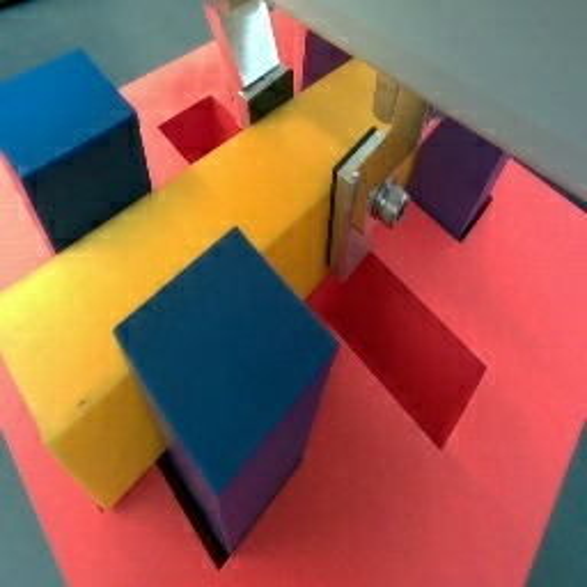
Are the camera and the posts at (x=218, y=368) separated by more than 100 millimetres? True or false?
false
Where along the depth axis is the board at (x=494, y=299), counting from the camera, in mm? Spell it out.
one hundred forty-seven millimetres
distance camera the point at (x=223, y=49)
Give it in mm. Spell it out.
one hundred twenty-three millimetres
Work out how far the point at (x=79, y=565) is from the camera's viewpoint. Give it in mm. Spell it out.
ninety-four millimetres
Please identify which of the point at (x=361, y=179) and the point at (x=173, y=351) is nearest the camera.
the point at (x=173, y=351)
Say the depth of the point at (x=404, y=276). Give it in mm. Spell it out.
one hundred forty-eight millimetres
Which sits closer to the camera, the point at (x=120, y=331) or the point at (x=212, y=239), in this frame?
the point at (x=120, y=331)
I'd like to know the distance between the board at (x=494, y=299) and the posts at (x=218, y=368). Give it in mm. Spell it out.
one hundred twenty-eight millimetres
